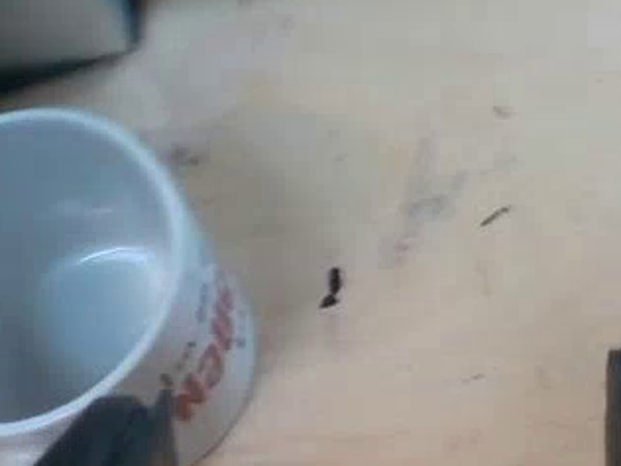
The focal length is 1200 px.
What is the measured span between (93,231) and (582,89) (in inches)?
6.36

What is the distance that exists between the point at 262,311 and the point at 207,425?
0.151 ft

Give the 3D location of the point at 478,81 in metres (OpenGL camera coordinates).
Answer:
(0.055, 0.050, -0.391)

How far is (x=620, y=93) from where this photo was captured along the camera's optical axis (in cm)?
38.3

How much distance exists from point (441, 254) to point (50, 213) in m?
0.119

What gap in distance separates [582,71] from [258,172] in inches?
4.36

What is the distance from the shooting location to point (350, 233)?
0.381m

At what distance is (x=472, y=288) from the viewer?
369 millimetres

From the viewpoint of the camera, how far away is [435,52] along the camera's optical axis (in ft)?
1.303

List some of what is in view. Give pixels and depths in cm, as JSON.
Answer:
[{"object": "wooden table", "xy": [533, 170], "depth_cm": 37.9}, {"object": "white mug", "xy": [32, 278], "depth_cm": 37.0}]

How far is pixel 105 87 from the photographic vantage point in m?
0.412

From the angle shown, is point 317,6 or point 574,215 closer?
point 574,215

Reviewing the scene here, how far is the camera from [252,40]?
1.343ft

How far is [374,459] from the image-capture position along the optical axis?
356 mm

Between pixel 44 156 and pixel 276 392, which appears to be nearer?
pixel 44 156

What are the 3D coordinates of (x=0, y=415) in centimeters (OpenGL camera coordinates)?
(-8.5, -5.0, -33.7)

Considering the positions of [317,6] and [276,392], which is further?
[317,6]

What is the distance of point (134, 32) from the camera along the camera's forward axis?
41.7 centimetres
